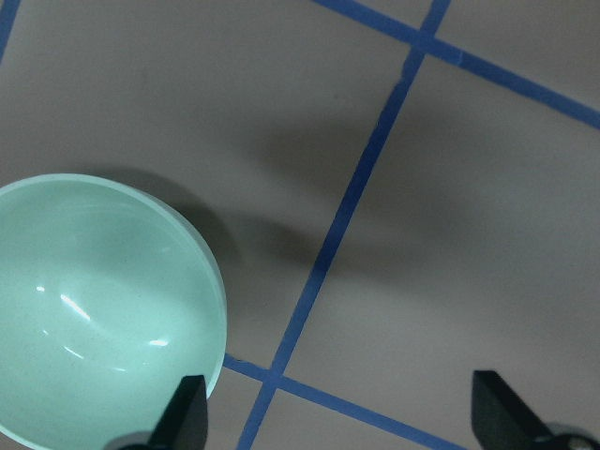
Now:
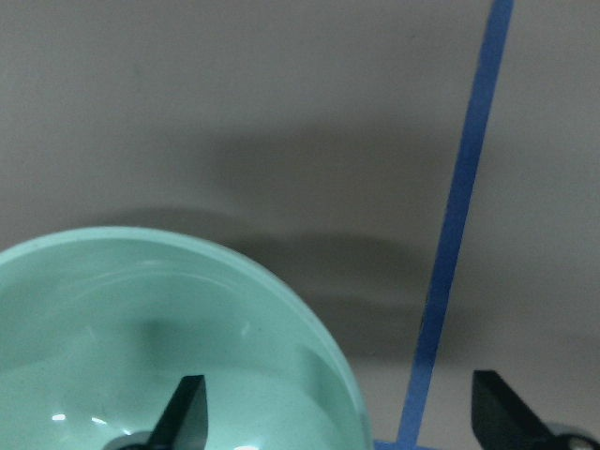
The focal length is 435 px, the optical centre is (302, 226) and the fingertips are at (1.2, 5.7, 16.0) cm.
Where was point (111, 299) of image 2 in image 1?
[91, 224]
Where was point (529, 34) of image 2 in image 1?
[417, 103]
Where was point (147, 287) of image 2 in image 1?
[113, 219]
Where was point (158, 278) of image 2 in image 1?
[121, 215]
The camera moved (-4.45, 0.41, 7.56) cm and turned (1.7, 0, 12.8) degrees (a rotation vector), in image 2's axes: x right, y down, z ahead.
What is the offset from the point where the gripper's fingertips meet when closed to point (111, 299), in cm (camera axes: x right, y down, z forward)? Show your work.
Match in image 1: (91, 224)
Lens distortion: small
Corrected for the turn = (91, 224) rotated by (-1.7, 0, -12.8) degrees = (97, 284)
Disparity in y = 284 - 299 = -15 px
Pixels from centre = 284 - 226 = 58 px
Depth = (focal length * move down - pixels from centre * move ahead) / disparity = (435 * 0.41 - 58 * 7.56) / (-15) = (178.35 - 438.48) / (-15) = -260.13 / (-15) = 17.3 cm
Right of the camera = (x - centre x) * depth / focal length = (111 - 302) * 17.3 / 435 = -7.6 cm
Down from the camera = (y - centre y) * depth / focal length = (299 - 226) * 17.3 / 435 = 2.9 cm
From the fingertips = (right, down, depth) - fingertips = (-7.6, 2.9, 17.3) - (1.2, 5.7, 16.0) = (-8.8, -2.8, 1.3) cm
Between the fingers? no
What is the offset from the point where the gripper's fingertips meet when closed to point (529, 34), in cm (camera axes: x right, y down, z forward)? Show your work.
Match in image 1: (417, 103)
Lens distortion: small
Corrected for the turn = (417, 103) rotated by (-1.7, 0, -12.8) degrees = (388, 95)
Disparity in x = 388 - 529 = -141 px
Pixels from centre = 388 - 302 = 86 px
Depth = (focal length * move right - pixels from centre * move ahead) / disparity = (435 * (-4.45) - 86 * 7.56) / (-141) = (-1935.75 - 650.16) / (-141) = -2585.91 / (-141) = 18.3 cm
Right of the camera = (x - centre x) * depth / focal length = (529 - 302) * 18.3 / 435 = 9.5 cm
Down from the camera = (y - centre y) * depth / focal length = (34 - 226) * 18.3 / 435 = -8.1 cm
From the fingertips = (right, down, depth) - fingertips = (9.5, -8.1, 18.3) - (1.2, 5.7, 16.0) = (8.3, -13.8, 2.3) cm
Between the fingers? no
